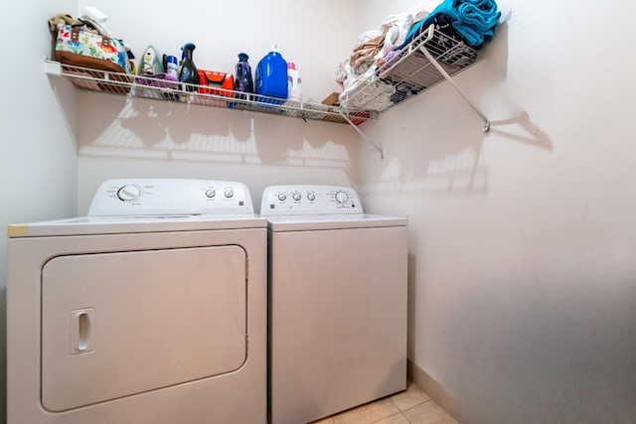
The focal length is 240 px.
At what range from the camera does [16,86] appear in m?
0.90

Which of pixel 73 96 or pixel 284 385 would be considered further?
pixel 73 96

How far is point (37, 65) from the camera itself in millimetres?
1016

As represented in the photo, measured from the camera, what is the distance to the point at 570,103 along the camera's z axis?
74 cm

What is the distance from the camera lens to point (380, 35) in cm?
132

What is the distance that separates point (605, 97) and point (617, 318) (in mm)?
611

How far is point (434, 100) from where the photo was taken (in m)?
1.26

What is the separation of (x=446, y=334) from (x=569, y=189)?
2.65 ft

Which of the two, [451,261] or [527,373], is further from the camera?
[451,261]

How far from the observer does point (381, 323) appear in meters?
1.22

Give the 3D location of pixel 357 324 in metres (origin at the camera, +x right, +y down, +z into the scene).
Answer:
(0.19, 0.55, 1.17)

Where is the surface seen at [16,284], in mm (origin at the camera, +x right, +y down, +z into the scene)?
(-923, 222, 733)

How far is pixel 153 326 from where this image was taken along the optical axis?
2.86 ft

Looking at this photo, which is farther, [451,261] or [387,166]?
[387,166]

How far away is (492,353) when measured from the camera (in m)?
0.97

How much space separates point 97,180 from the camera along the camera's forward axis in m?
1.39

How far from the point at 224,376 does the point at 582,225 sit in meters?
1.35

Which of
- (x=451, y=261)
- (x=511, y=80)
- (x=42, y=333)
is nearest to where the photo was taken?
(x=42, y=333)

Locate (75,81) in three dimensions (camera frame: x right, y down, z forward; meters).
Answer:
(-1.28, -0.69, 1.27)

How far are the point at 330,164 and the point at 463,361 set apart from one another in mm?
1460

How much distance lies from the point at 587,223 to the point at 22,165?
6.44 feet

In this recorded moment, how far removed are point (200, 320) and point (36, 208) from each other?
85cm

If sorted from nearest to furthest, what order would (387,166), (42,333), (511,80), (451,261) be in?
(42,333) < (511,80) < (451,261) < (387,166)
